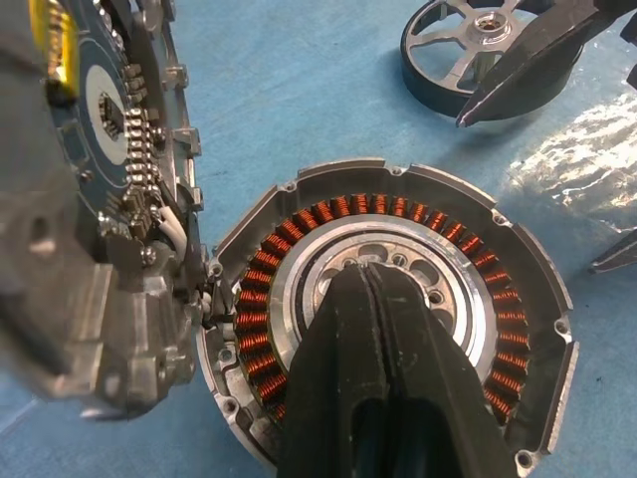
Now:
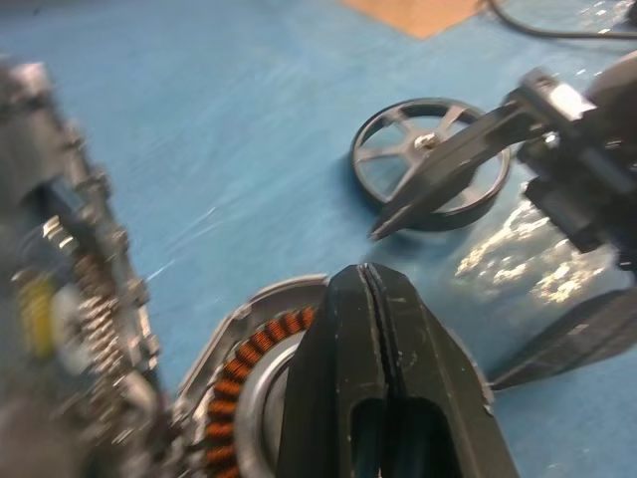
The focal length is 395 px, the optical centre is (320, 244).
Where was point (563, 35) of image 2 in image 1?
out of view
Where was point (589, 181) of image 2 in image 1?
out of view
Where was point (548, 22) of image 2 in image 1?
out of view
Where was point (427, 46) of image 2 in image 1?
out of view
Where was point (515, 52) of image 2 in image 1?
out of view
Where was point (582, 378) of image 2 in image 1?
out of view
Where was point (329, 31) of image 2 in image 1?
out of view
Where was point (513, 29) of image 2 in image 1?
out of view
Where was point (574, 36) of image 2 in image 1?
out of view
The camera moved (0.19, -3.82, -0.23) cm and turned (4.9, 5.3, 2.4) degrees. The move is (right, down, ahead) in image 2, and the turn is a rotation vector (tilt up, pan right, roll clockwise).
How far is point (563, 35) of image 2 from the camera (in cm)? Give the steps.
In image 1: out of view, so can't triangulate
Depth: about 35.7 cm
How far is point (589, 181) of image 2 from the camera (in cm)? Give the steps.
In image 1: out of view, so can't triangulate
Depth: about 13.4 cm
